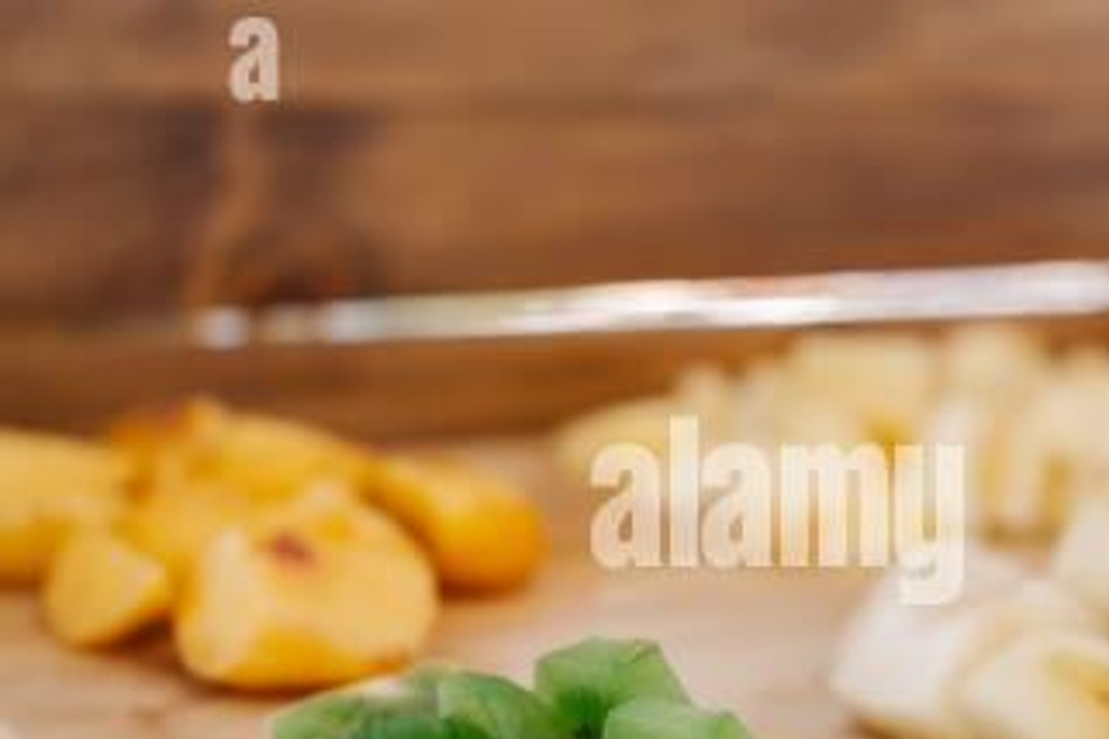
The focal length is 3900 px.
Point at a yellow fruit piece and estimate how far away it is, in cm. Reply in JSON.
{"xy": [305, 602], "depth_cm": 57.4}
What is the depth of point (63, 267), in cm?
71.6
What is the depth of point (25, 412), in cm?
71.5
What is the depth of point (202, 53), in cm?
71.4
